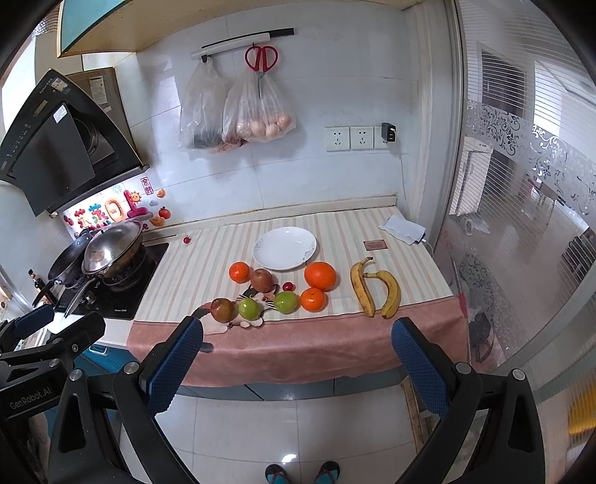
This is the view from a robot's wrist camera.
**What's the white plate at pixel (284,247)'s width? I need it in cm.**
21.1 centimeters

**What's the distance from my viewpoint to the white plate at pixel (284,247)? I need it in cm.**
77.9 centimeters

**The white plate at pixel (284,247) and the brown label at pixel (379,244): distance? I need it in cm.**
32.3 centimeters

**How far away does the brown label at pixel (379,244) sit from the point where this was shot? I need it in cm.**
73.7 centimeters

